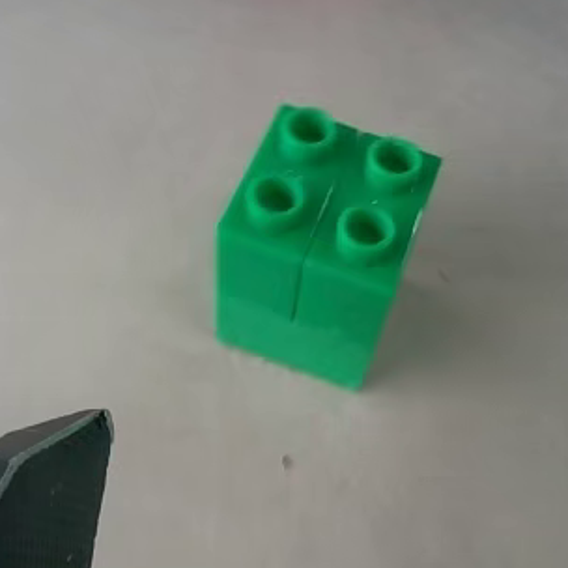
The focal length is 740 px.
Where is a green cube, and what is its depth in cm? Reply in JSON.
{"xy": [316, 228], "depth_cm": 12.3}
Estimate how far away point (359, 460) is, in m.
0.14
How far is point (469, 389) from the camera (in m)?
0.15
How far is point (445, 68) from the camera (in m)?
0.18
